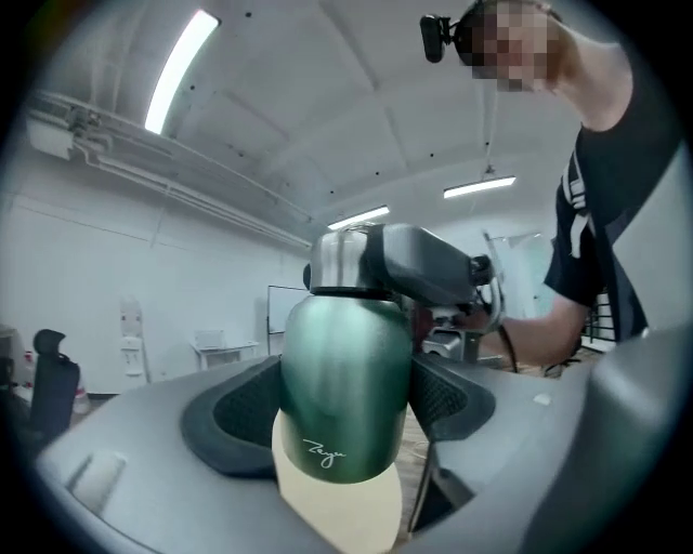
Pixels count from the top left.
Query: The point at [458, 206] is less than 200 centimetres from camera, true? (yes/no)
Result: no
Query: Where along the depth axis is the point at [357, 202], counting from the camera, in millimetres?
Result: 3656 millimetres or so.
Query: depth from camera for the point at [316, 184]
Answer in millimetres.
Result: Looks like 3036 millimetres.
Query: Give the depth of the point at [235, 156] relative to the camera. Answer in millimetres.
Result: The point at [235, 156] sits about 2040 millimetres away.
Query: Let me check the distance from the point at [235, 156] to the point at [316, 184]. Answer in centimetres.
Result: ~159.3 centimetres
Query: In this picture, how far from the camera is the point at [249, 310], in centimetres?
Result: It's 264.4 centimetres away.
